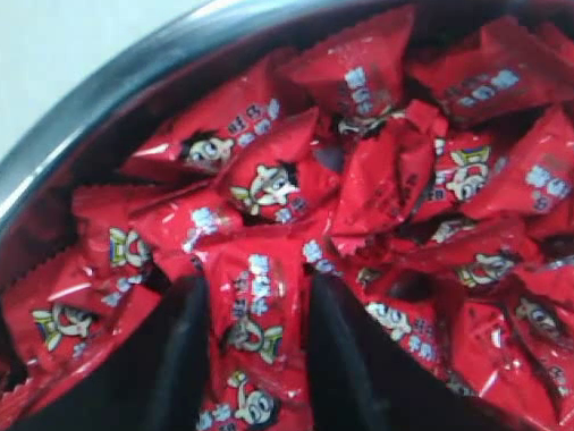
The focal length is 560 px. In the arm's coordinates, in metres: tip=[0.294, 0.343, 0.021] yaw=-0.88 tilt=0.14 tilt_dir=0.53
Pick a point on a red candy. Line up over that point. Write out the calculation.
Red candy: pixel (503, 70)
Going straight down, the gripper lands at: (259, 312)
Error right in the image ≈ 0.049 m
Error up in the image ≈ 0.053 m
Image right, in the arm's axes = (cos(yaw), sin(yaw)) = (cos(-0.88), sin(-0.88)) = (0.637, -0.771)
Image up, in the arm's axes = (-sin(yaw), cos(yaw)) = (0.771, 0.637)
Move = error right * image right + error up * image up = 0.049 * (0.637, -0.771) + 0.053 * (0.771, 0.637) = (0.072, -0.004) m
Target = tip + move = (0.294, 0.343) + (0.072, -0.004) = (0.366, 0.339) m
Distance to move = sqrt(0.072^2 + (-0.004)^2) = 0.072 m
Already lined up (within 0.02 m)? 0.072 >= 0.02, so no
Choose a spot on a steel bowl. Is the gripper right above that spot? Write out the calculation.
Steel bowl: pixel (16, 222)
Going straight down, the gripper lands at: (259, 312)
Error right in the image ≈ -0.048 m
Error up in the image ≈ 0.022 m
Image right, in the arm's axes = (cos(yaw), sin(yaw)) = (cos(-0.88), sin(-0.88)) = (0.637, -0.771)
Image up, in the arm's axes = (-sin(yaw), cos(yaw)) = (0.771, 0.637)
Move = error right * image right + error up * image up = -0.048 * (0.637, -0.771) + 0.022 * (0.771, 0.637) = (-0.014, 0.051) m
Target = tip + move = (0.294, 0.343) + (-0.014, 0.051) = (0.280, 0.394) m
Distance to move = sqrt((-0.014)^2 + 0.051^2) = 0.053 m
Lined up (within 0.02 m)? 0.053 >= 0.02, so no
